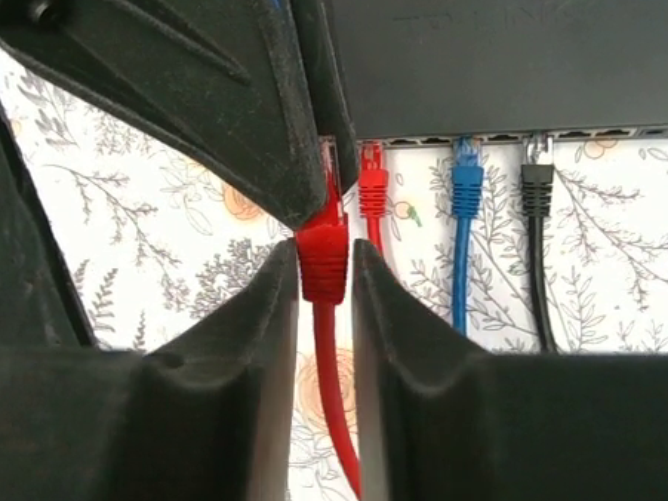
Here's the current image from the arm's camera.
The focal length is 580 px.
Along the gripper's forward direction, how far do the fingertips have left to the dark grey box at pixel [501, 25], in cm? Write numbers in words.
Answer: thirteen centimetres
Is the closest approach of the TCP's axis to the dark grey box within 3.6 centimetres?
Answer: no
